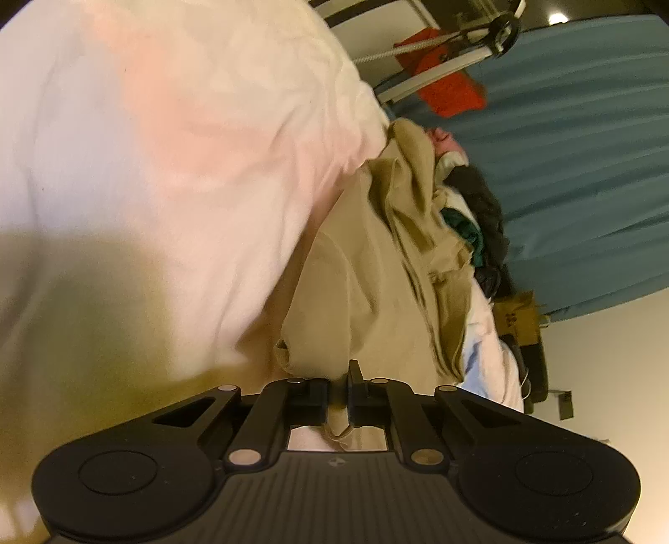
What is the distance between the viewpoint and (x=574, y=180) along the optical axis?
1.137 metres

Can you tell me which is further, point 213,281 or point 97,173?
point 213,281

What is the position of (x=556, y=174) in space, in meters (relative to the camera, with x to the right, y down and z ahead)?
(1.074, -0.568, 1.158)

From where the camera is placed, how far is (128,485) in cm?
4.2

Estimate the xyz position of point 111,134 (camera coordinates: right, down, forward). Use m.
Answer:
(-0.097, -0.066, 0.093)

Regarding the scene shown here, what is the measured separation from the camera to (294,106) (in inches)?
8.07

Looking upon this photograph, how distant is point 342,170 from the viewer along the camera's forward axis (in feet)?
0.809

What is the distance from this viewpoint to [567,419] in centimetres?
123.0

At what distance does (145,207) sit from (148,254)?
0.020 m

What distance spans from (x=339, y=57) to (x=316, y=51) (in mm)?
55

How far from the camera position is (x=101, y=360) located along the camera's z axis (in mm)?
82

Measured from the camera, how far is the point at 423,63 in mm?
735

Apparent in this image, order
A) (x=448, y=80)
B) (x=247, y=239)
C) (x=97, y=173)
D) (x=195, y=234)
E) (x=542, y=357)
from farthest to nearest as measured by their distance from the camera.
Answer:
(x=542, y=357) > (x=448, y=80) > (x=247, y=239) > (x=195, y=234) > (x=97, y=173)

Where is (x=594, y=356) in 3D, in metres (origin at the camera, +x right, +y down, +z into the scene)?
(1.545, 0.398, 1.351)

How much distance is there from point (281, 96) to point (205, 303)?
167mm

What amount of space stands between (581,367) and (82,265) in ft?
6.772

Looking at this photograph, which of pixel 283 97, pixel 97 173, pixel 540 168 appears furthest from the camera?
pixel 540 168

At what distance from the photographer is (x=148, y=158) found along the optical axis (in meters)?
0.109

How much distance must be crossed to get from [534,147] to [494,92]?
0.330 m

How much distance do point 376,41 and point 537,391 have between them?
6.422ft

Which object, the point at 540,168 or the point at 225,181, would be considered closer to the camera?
the point at 225,181

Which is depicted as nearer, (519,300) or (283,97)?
(283,97)

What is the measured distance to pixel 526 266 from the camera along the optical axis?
5.032 feet
